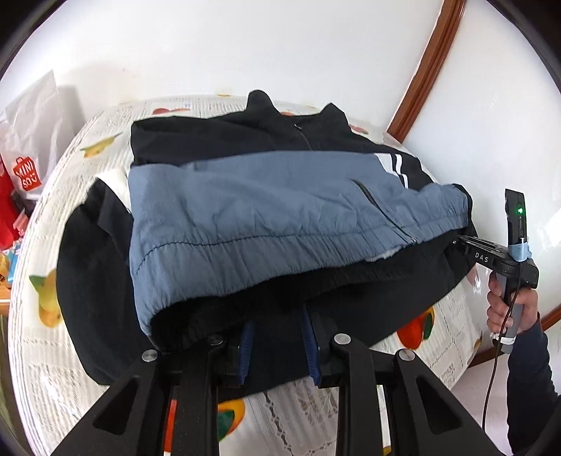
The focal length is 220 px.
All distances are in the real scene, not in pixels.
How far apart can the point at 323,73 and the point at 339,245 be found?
22.82 inches

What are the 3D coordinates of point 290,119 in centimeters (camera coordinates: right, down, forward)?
(2.9, -26.1, 40.9)

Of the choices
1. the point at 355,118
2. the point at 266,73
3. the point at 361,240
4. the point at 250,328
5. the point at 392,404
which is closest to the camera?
the point at 392,404

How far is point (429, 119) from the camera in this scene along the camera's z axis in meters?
0.54

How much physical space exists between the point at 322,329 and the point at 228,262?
0.05 meters

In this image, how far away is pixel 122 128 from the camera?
28.0 centimetres

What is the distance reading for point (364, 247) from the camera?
0.14 meters

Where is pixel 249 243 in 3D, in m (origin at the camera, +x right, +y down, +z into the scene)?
(-0.014, 0.001, 0.107)

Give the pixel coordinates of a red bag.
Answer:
(21, 175)

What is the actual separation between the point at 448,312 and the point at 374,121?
689mm

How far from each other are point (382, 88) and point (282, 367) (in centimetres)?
80.2

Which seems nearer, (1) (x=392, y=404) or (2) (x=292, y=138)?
(1) (x=392, y=404)

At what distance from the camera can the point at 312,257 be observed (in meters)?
0.12

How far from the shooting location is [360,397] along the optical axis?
0.05 metres

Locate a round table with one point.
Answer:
(53,368)

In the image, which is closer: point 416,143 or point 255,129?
point 255,129

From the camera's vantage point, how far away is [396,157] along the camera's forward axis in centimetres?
36.9

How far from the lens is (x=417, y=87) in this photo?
0.50 meters

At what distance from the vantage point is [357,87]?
0.51 meters
